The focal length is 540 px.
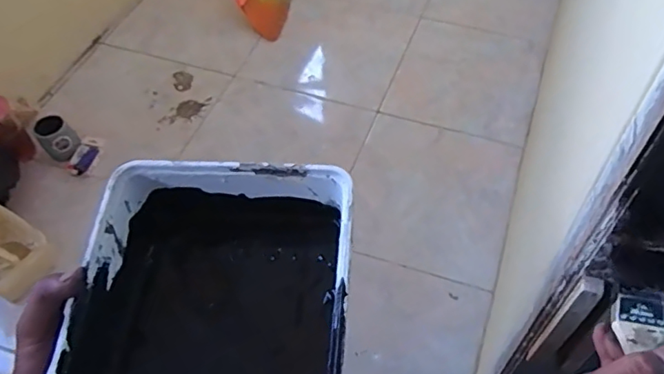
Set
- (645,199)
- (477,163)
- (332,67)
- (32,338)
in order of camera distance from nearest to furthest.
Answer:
(645,199) → (32,338) → (477,163) → (332,67)

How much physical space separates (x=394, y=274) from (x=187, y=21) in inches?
37.52

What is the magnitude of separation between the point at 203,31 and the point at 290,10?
0.809 feet

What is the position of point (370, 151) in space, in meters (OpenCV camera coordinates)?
(0.095, -0.084, 1.289)

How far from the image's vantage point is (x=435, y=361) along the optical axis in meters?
0.977

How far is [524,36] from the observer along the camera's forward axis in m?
1.447

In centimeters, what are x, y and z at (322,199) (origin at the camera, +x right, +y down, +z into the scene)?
(-0.7, 1.1, 47.7)

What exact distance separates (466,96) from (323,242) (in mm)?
969

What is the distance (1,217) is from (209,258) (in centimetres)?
90.3

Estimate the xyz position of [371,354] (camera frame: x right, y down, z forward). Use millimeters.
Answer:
(75, 314, 999)

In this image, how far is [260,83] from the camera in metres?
1.411

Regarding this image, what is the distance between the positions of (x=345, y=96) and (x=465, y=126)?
0.356 m

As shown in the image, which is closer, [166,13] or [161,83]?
[161,83]

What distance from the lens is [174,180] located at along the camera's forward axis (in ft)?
1.554

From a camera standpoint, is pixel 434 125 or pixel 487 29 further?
pixel 487 29

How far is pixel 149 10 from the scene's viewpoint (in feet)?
5.311

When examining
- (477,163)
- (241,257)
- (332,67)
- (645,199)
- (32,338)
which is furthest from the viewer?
(332,67)

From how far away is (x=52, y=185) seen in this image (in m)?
1.284

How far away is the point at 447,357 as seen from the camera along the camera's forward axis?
98.0cm

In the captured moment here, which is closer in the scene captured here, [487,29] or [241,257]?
[241,257]

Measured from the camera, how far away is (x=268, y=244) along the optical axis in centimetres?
48.7

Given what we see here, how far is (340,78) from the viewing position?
1.500m

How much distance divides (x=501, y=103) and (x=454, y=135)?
0.162 metres
